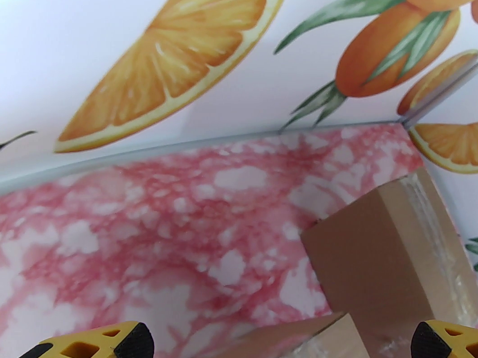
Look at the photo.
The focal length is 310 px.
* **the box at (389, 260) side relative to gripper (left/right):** Right.
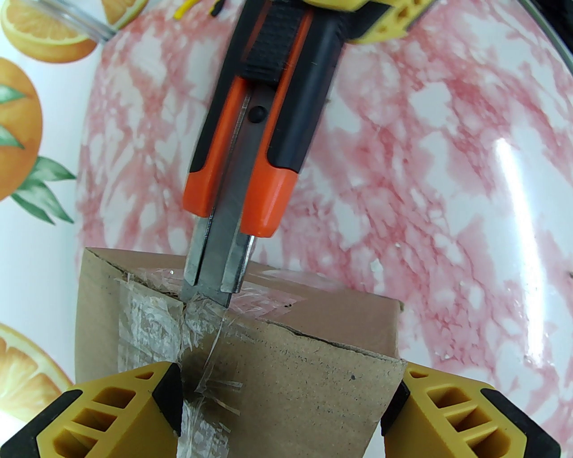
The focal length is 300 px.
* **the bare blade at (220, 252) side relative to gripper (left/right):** Left.
